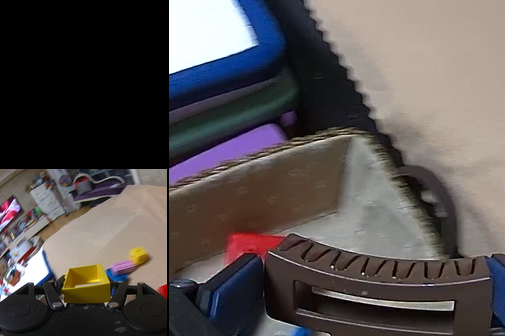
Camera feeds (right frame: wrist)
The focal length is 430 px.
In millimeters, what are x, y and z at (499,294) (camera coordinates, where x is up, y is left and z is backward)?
(-37, -47, -115)

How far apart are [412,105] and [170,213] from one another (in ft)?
0.672

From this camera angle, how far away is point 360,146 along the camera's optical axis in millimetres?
344

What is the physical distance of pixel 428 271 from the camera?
0.420 ft

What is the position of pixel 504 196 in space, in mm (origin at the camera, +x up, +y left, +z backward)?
(-19, -113, -276)

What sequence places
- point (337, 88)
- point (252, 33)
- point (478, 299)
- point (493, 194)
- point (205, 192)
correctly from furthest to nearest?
1. point (252, 33)
2. point (337, 88)
3. point (205, 192)
4. point (493, 194)
5. point (478, 299)

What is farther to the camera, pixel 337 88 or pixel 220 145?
pixel 220 145

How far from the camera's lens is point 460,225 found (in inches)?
11.57

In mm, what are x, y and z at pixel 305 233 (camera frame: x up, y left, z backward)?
(-59, 29, -391)

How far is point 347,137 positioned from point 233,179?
0.096 m

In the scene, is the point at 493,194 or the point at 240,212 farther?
the point at 240,212

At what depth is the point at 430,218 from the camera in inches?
12.21

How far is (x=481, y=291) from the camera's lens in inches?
4.64

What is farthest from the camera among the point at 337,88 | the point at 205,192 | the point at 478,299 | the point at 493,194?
the point at 337,88

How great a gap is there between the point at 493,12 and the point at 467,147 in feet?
0.496

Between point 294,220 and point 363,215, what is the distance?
0.066 meters

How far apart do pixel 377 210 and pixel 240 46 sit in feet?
0.748

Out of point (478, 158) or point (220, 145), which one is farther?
point (220, 145)

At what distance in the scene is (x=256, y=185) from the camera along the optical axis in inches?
13.39

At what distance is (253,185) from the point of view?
339mm

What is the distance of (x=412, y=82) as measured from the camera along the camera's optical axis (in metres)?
0.330

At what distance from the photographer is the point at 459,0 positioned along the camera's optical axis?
369 mm

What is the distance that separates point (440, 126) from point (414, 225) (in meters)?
0.076
